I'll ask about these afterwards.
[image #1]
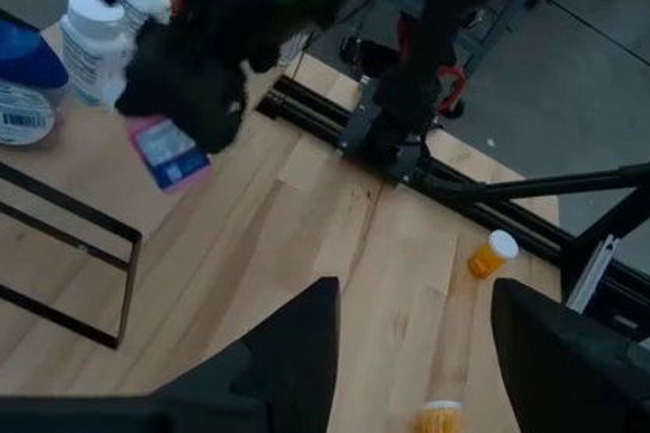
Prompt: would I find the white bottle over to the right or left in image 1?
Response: left

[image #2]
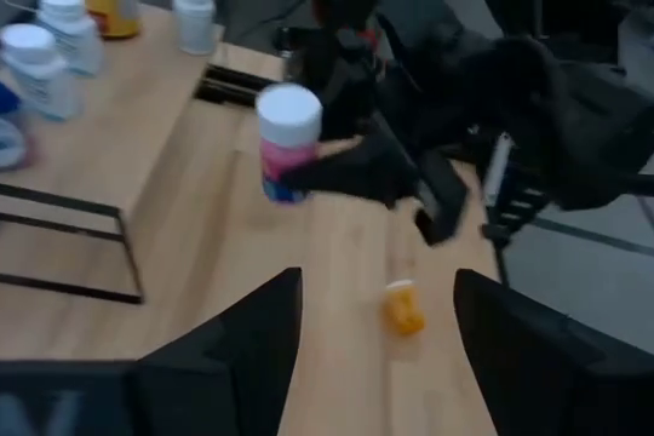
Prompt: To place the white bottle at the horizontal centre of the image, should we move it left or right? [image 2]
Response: right

